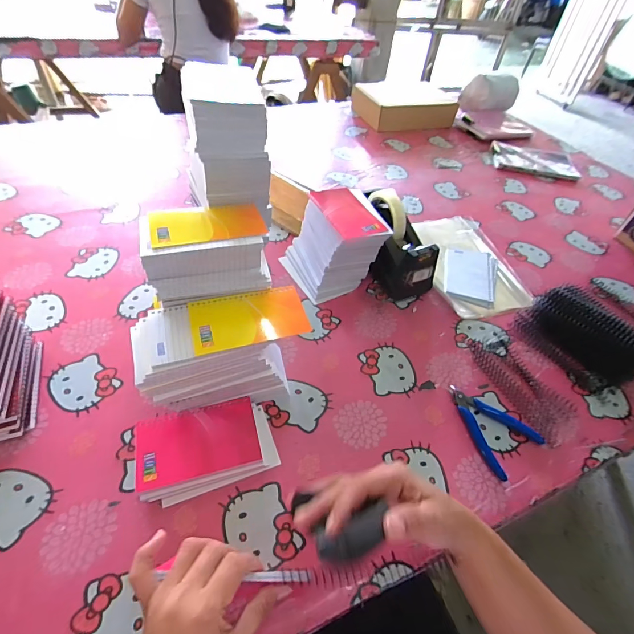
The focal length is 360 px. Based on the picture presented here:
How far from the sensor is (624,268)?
726 mm

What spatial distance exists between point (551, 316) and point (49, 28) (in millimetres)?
2548

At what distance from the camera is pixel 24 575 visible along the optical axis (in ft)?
1.11

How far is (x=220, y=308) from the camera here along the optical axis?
0.43 m

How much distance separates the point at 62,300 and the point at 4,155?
585 mm

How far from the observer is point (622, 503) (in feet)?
4.01

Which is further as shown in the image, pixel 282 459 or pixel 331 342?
pixel 331 342

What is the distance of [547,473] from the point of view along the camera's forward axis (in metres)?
0.44

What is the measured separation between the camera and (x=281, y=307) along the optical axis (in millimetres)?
431

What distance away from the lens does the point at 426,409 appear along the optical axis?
48.8cm

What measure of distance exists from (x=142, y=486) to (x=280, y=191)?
55.4 cm

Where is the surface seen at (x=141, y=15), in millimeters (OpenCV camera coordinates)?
(-688, -1180, 1416)

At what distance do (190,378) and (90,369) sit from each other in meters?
0.19

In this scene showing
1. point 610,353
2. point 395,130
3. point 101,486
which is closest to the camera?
point 101,486

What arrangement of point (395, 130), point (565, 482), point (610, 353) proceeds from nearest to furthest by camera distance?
point (565, 482), point (610, 353), point (395, 130)

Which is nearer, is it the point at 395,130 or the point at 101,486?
the point at 101,486

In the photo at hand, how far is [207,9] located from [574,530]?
7.264 ft

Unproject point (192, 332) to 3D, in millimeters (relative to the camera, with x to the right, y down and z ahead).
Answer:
(-138, 17, 402)

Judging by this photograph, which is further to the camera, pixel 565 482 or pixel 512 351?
pixel 512 351

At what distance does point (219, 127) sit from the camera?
405 millimetres

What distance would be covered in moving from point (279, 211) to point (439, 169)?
49.1cm

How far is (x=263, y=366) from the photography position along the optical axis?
1.404 ft

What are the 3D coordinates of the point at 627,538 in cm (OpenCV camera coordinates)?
(97.9, 69.9, 114.3)
